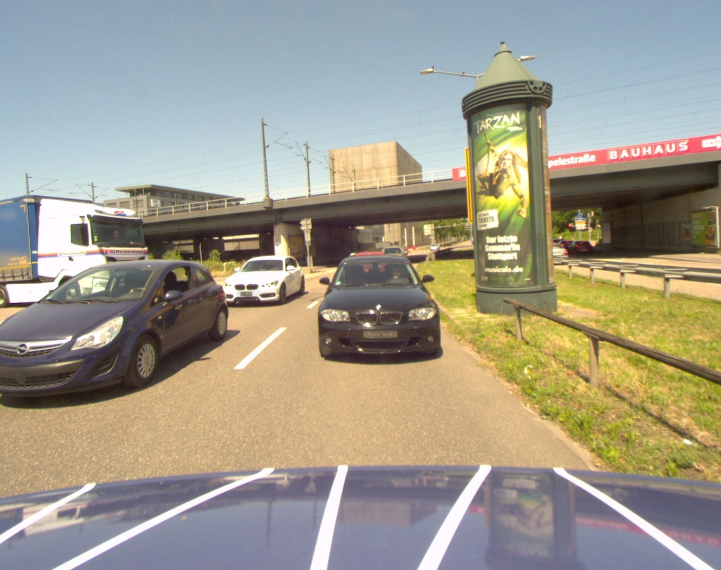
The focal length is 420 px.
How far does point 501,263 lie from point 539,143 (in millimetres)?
2289

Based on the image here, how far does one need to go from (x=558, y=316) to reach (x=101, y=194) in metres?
80.3

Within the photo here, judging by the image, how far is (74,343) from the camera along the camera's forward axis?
4.30m

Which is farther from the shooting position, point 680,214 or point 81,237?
point 680,214

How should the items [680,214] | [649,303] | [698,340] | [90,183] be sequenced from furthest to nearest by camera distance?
1. [90,183]
2. [680,214]
3. [649,303]
4. [698,340]

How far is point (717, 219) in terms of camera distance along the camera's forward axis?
29.0 meters

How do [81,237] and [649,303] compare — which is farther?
[81,237]

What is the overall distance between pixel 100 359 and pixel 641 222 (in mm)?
50059

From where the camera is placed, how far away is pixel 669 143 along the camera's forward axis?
28.5 m

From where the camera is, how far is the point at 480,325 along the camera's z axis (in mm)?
8035

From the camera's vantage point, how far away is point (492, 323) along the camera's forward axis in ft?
26.8

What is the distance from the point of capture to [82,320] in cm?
478

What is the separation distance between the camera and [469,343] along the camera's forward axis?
22.6ft

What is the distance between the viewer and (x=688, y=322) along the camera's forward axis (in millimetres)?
7652

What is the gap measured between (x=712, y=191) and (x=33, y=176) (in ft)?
257

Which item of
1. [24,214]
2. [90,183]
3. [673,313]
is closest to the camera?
[673,313]

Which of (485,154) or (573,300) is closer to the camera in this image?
(485,154)

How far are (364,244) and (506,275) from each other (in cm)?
6696

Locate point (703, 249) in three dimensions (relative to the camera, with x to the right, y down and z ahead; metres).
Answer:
(24.76, -2.69, 31.56)

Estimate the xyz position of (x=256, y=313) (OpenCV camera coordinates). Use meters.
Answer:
(-2.87, 0.77, 11.46)

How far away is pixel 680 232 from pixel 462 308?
3466 centimetres

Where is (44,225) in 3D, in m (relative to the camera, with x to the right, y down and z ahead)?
(-11.54, -2.14, 14.72)

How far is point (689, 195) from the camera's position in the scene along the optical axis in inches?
1302
